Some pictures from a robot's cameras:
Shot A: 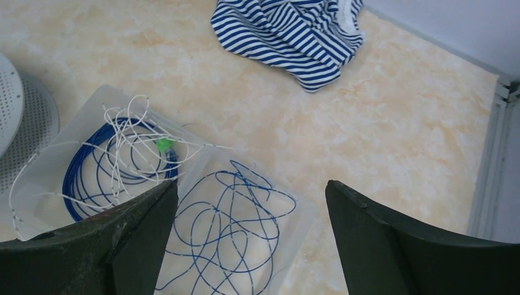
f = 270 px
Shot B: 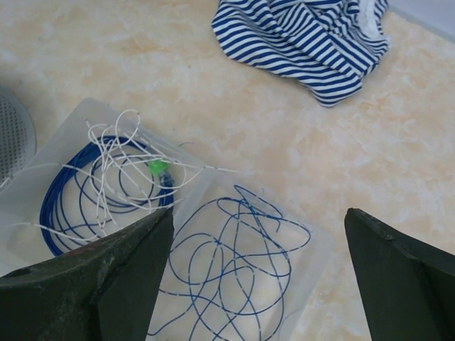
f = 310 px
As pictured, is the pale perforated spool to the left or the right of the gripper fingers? left
